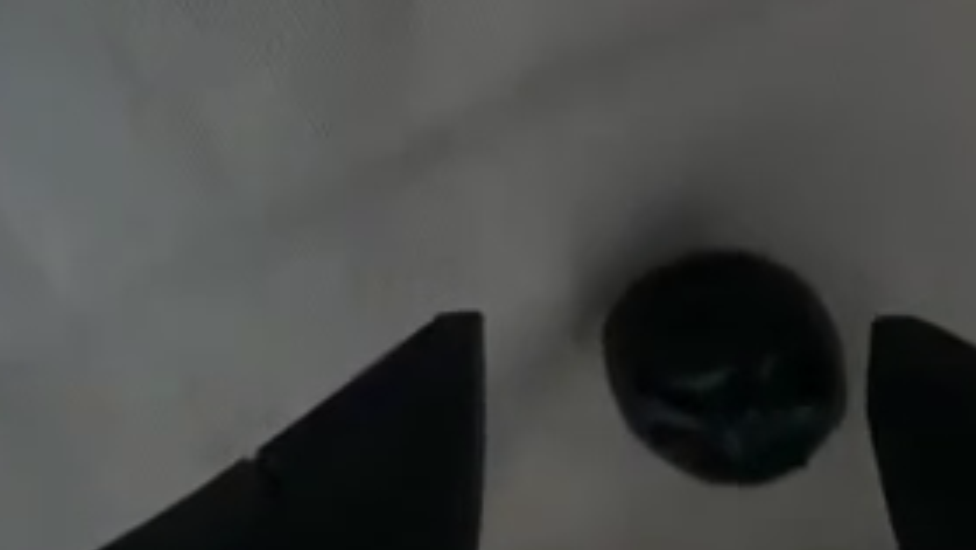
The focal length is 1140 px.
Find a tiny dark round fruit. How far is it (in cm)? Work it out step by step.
Pixel: (725, 369)
Edge pixels: (689, 254), (764, 480)
Size in pixels = sqrt((764 - 689)**2 + (480 - 254)**2) = 238 px
Actual size ~ 2.4 cm
Distance from the camera = focal length * actual size / size in pixels = 1140 * 2.4 / 238 = 11.5 cm
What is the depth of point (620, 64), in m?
0.11
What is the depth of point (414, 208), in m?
0.12
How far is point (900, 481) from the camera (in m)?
0.10
